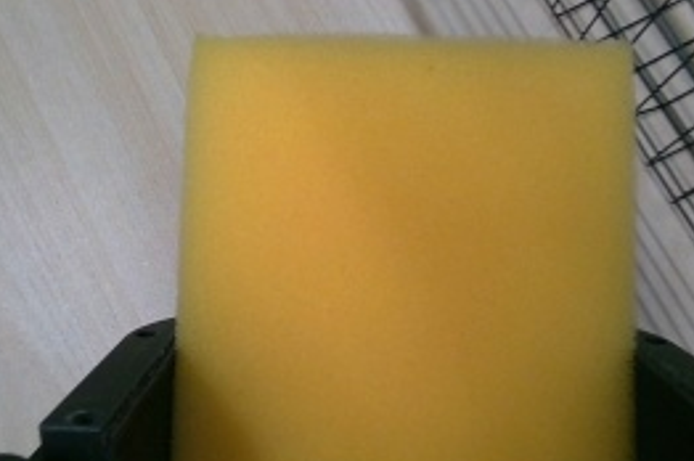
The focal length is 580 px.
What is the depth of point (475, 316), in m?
0.08
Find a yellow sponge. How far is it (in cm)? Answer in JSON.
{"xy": [401, 409], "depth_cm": 8.1}
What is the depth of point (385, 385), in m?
0.08
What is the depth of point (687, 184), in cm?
16.4
